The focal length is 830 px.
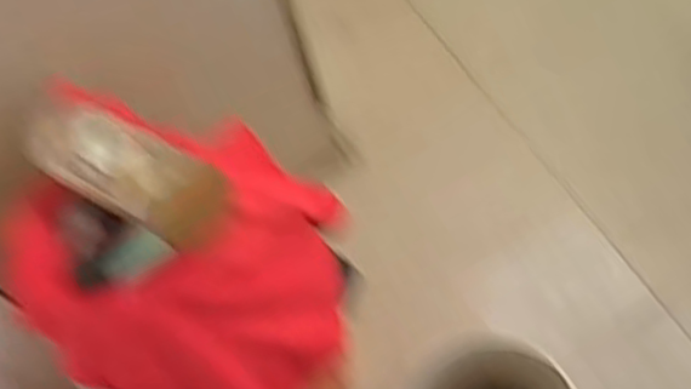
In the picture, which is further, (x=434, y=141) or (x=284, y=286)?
(x=434, y=141)

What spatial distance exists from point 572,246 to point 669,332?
0.237 m

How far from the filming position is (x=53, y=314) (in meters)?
0.829

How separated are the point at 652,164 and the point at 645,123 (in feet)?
0.321

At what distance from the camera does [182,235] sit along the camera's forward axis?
2.744 ft

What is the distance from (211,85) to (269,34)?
0.386ft

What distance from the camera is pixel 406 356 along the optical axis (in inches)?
58.14

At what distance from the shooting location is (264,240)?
91.5cm

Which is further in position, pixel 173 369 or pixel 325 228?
pixel 325 228

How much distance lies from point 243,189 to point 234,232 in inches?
4.90

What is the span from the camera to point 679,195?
1566 millimetres

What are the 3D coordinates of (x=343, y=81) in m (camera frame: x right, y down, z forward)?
(0.003, -0.217, 1.641)

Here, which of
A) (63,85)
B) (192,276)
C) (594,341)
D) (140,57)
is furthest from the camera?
(594,341)

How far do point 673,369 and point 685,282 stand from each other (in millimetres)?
165

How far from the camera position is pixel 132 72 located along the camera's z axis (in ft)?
3.590

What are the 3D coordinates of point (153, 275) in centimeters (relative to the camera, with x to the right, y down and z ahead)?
(-18.2, 8.0, 84.3)

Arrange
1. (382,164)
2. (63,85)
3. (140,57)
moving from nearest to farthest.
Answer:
(63,85)
(140,57)
(382,164)

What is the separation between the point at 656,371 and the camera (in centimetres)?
139.9

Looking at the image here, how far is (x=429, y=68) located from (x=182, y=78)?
0.660 metres

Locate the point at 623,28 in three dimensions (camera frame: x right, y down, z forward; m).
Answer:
(0.625, -0.374, 1.808)

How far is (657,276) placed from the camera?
4.834ft

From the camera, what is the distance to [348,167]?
1613 millimetres
